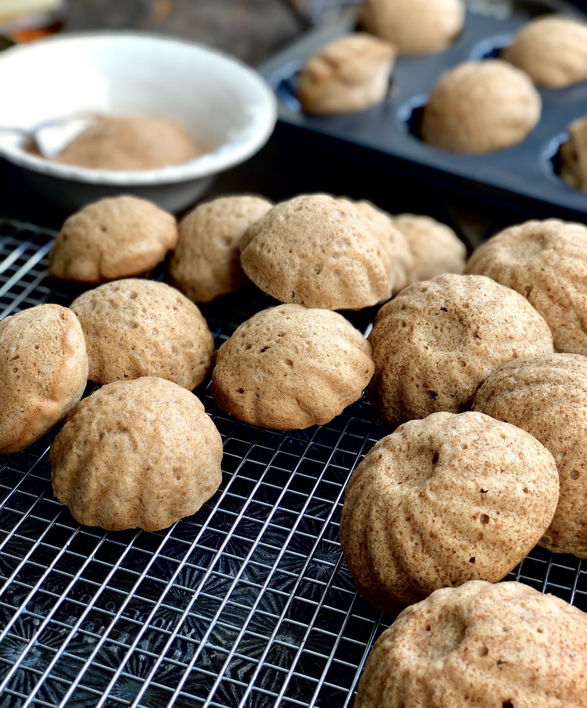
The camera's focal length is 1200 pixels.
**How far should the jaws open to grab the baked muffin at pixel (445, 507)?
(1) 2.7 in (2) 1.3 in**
(1)

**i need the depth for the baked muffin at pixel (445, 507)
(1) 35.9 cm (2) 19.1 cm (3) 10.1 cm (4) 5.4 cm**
(1)

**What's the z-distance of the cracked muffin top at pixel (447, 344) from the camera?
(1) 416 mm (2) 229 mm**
(1)

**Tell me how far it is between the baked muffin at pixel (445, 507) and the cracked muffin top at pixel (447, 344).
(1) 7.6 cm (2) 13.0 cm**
(1)

